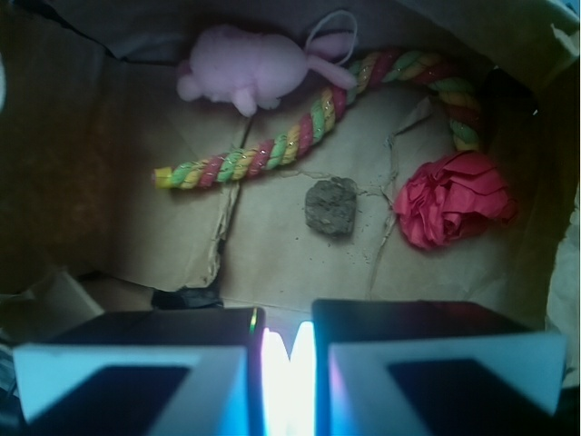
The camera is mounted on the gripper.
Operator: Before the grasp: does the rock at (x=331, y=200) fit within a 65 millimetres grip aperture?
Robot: Yep
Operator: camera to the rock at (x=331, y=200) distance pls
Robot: Around 191 millimetres
